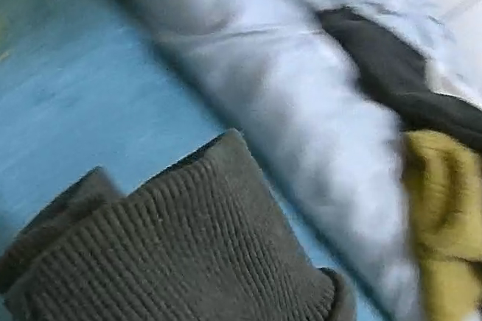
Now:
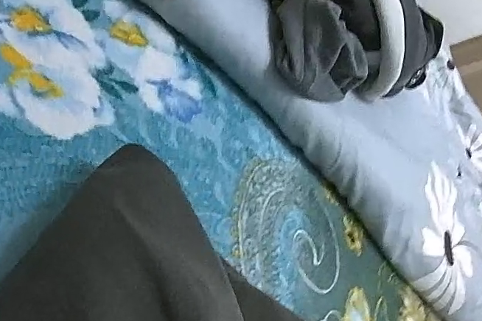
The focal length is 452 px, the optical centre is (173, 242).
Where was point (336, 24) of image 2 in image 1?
out of view
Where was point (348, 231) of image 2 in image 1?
out of view
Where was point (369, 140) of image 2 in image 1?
out of view
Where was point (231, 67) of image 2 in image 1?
out of view
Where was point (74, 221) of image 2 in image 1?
out of view
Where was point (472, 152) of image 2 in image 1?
out of view
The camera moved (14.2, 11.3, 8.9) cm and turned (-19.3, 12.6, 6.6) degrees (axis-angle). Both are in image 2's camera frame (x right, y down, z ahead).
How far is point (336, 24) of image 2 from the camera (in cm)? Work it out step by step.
Same point in image 1: out of view, so can't triangulate
Estimated depth ≈ 30.9 cm
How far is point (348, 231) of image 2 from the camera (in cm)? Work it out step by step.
Same point in image 1: out of view, so can't triangulate
Estimated depth ≈ 43.8 cm
